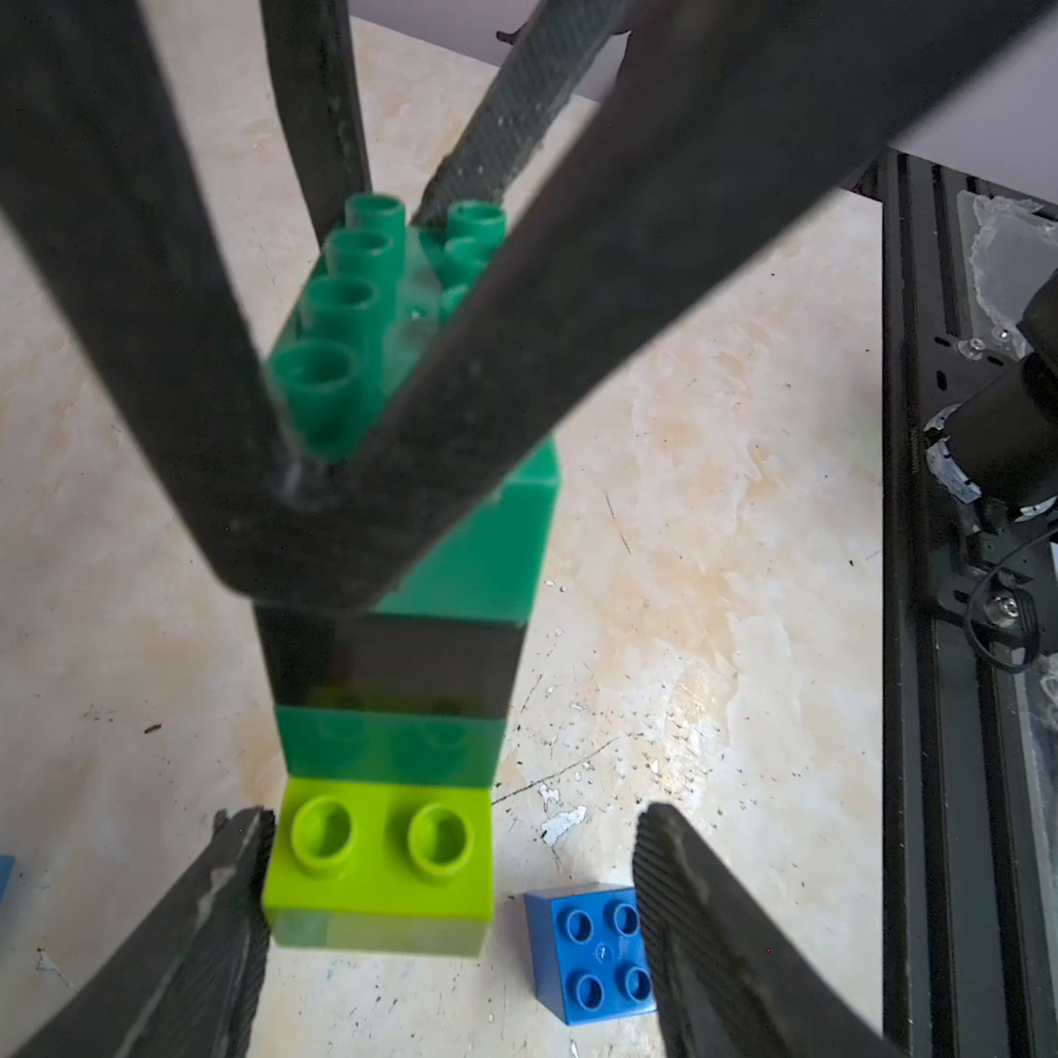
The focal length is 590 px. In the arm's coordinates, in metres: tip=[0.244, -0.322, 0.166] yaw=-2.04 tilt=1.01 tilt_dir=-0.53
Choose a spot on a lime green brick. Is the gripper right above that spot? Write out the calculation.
Lime green brick: pixel (372, 879)
Where the gripper would land: (447, 842)
Gap right in the picture ≈ -0.012 m
Gap up in the picture ≈ -0.005 m
Picture right, in the arm's axes = (cos(yaw), sin(yaw)) = (cos(-2.04), sin(-2.04)) = (-0.452, -0.892)
Picture up, in the arm's axes = (-sin(yaw), cos(yaw)) = (0.892, -0.452)
Move = gap right · picture right + gap up · picture up = -0.012 · (-0.452, -0.892) + (-0.005) · (0.892, -0.452) = (0.001, 0.013) m
Goal = tip + move = (0.244, -0.322) + (0.001, 0.013) = (0.245, -0.309) m
Distance to move = √(0.001² + 0.013²) = 0.013 m
Lined up (within 0.02 m)? 0.013 < 0.02, so yes
